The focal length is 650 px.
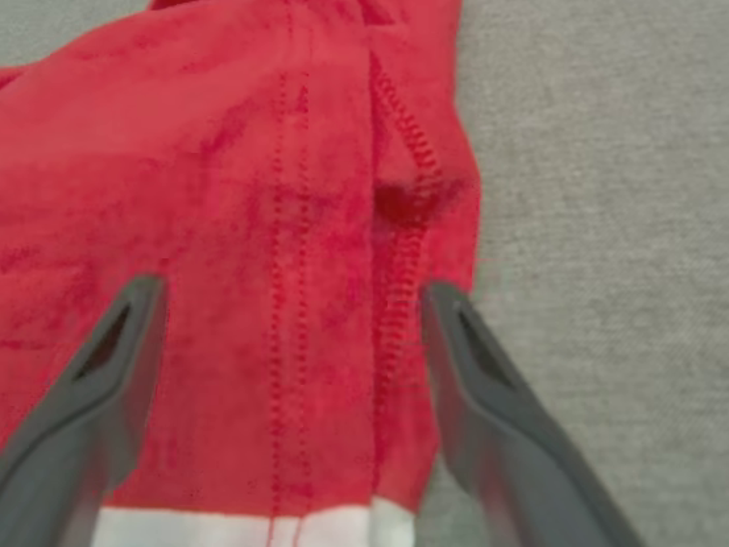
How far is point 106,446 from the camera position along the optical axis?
0.255 ft

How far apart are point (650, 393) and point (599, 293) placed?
2.3 centimetres

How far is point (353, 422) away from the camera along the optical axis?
4.41 inches

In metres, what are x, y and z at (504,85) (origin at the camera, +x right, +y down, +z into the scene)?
(0.038, -0.052, 0.182)

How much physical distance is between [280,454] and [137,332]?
37mm

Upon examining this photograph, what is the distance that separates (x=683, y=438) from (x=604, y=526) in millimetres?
55

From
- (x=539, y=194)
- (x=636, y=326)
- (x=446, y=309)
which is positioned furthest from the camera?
(x=539, y=194)

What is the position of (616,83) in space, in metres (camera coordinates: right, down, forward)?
(0.067, -0.051, 0.178)

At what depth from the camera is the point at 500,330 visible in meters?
0.131

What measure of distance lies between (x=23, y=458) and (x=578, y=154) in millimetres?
137

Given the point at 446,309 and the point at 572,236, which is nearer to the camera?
the point at 446,309

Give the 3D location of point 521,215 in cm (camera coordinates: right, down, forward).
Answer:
(3.5, -1.3, 14.9)

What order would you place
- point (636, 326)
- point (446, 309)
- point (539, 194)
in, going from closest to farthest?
point (446, 309) < point (636, 326) < point (539, 194)

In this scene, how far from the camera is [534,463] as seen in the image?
0.076 meters

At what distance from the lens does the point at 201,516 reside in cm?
10.9

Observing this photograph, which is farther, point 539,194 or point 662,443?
point 539,194

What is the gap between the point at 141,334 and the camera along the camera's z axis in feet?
0.291

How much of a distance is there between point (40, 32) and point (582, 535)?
27.0cm

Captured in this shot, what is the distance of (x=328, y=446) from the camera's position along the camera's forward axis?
0.110 m

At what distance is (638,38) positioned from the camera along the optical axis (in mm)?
191

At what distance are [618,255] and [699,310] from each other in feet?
0.061

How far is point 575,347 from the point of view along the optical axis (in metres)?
0.127

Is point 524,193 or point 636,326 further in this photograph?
point 524,193
